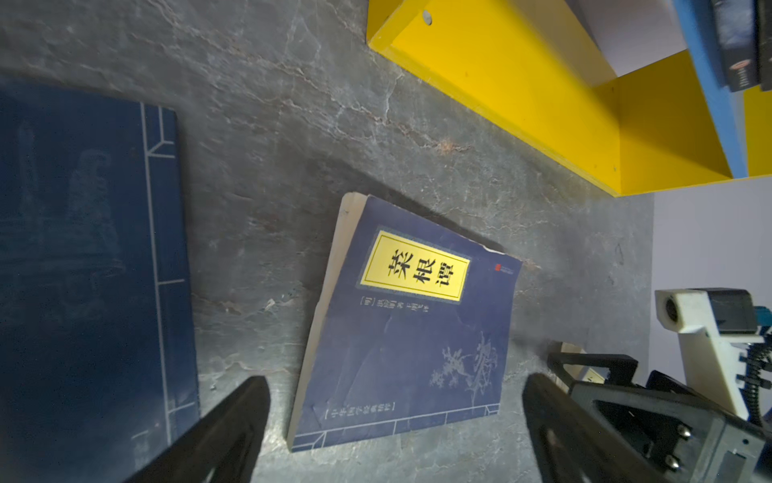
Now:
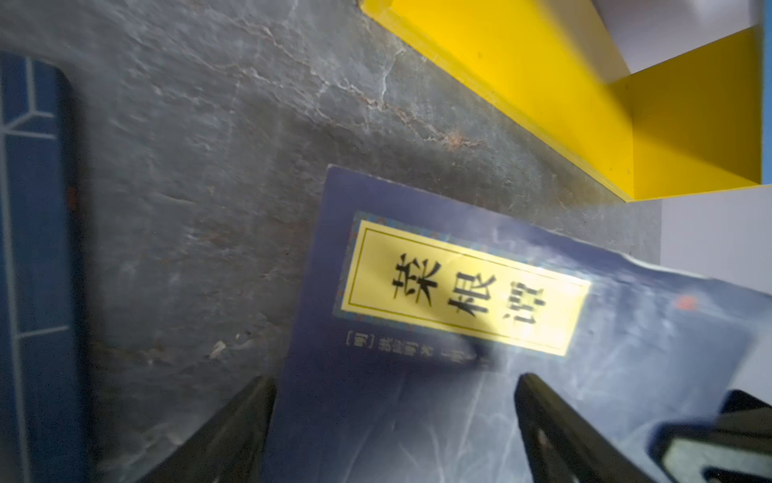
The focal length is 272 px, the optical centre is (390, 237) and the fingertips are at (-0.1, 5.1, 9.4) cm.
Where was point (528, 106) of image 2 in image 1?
[513, 115]
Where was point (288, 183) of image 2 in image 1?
[315, 184]
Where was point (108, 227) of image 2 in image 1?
[200, 216]
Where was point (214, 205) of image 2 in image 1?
[266, 201]
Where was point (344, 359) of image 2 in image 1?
[358, 313]
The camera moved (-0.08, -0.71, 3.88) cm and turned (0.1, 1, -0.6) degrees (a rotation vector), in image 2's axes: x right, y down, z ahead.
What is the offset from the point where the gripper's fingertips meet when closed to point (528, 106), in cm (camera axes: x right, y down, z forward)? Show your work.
In image 1: (513, 115)
Lens distortion: small
Without the rotation = (513, 115) rotated by (-0.1, -1, 0.6) degrees = (508, 118)
Disparity in x = 508 - 528 = -20 px
Pixels from centre = 508 - 390 = 118 px
Depth = (focal length × move right - pixels from centre × move ahead) / disparity = (272 × (-0.08) - 118 × 3.88) / (-20) = (-21.76 - 457.84) / (-20) = -479.6 / (-20) = 24.0 cm
Right of the camera ≈ 12.2 cm
Down from the camera ≈ -10.8 cm
Offset = (right, down, depth) - fingertips = (12.2, -10.8, 24.0) - (-0.1, 5.1, 9.4) = (12.3, -15.9, 14.6) cm
Would the fingertips close on that exact spot? no
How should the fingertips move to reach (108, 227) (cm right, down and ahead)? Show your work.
In image 1: (200, 216)
Lens distortion: small
Without the rotation = (200, 216) rotated by (-0.1, -1, 0.6) degrees = (193, 214)
Disparity in x = 193 - 108 = 85 px
Pixels from centre = 193 - 390 = -197 px
Depth = (focal length × move right - pixels from centre × move ahead) / disparity = (272 × (-0.08) - (-197) × 3.88) / 85 = (-21.76 - (-764.36)) / 85 = 742.6 / 85 = 8.7 cm
Right of the camera = (x - centre x) × depth / focal length = (108 - 390) × 8.7 / 272 = -9.0 cm
Down from the camera = (y - centre y) × depth / focal length = (227 - 237) × 8.7 / 272 = -0.3 cm
Offset = (right, down, depth) - fingertips = (-9.0, -0.3, 8.7) - (-0.1, 5.1, 9.4) = (-8.9, -5.4, -0.7) cm
Would the fingertips close on that exact spot? no
